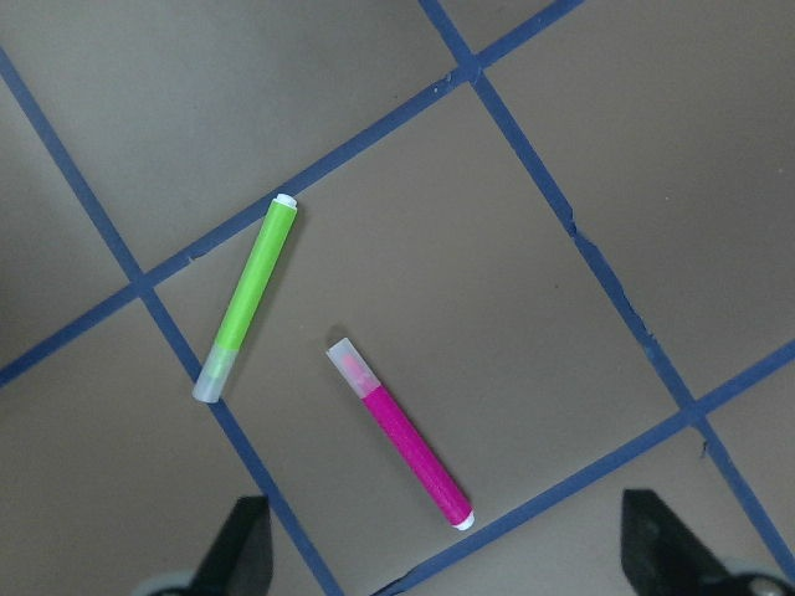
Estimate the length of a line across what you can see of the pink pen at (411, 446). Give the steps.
True span ≈ 13.2 cm
Opposite edges: (337, 344), (470, 527)
Span in the image = sqrt((470 - 337)^2 + (527 - 344)^2) = 226 px
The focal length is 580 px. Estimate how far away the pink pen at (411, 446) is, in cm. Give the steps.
Distance = focal length * true span / span in the image = 580 * 13.2 / 226 = 33.9 cm
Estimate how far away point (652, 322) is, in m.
0.335
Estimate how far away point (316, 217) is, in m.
0.349
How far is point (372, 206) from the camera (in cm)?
34.6
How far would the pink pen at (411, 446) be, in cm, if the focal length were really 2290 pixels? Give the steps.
Distance = focal length * true span / span in the image = 2290 * 13.2 / 226 = 133.8 cm
